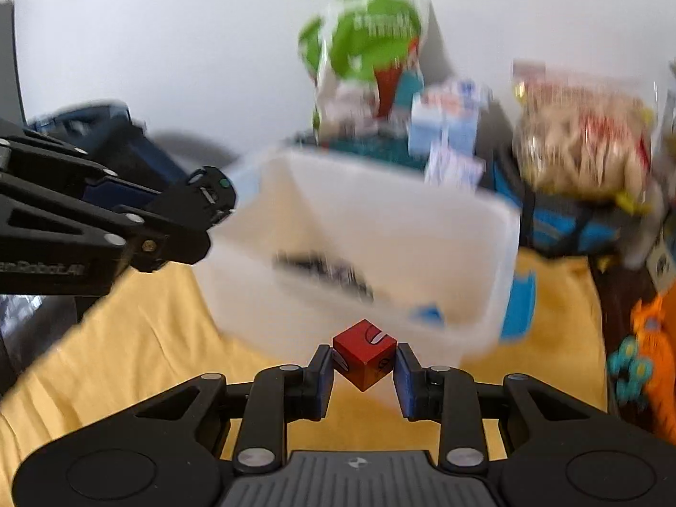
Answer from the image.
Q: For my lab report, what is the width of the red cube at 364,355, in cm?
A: roughly 2.4 cm
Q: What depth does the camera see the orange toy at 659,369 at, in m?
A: Approximately 0.266 m.
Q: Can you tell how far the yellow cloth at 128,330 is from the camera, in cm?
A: 33.3 cm or so.
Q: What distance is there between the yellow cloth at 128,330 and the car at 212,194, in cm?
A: I get 28.3 cm.
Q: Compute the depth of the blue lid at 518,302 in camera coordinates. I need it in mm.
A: Its depth is about 259 mm.
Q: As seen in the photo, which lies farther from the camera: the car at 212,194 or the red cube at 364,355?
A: The car is further away.
